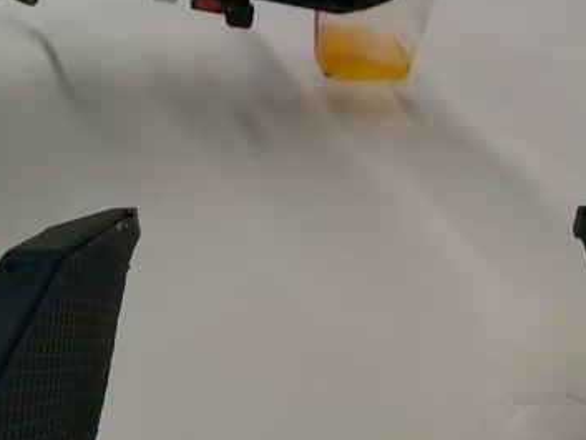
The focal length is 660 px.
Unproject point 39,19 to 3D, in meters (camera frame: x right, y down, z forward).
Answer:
(-0.165, -0.131, 0.413)

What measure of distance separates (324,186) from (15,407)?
27.8 centimetres

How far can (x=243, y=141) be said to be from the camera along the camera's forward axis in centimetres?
35.2

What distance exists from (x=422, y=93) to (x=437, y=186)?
0.092m

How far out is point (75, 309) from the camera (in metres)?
0.078

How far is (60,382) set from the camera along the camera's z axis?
74 millimetres

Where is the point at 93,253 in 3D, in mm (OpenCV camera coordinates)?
(-26, 4, 85)

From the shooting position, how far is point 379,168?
353mm

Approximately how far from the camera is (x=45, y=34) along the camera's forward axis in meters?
0.402

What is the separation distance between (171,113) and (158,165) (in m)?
0.046

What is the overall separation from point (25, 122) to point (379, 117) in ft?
0.654

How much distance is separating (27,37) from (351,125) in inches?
8.19

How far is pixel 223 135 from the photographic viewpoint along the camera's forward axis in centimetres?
35.5

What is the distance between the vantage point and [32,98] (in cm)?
35.5

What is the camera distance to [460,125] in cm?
39.6

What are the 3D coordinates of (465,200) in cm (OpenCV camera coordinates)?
(9.1, -1.1, 34.4)

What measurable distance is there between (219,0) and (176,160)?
0.277ft

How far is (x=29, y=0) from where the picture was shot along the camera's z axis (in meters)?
0.421
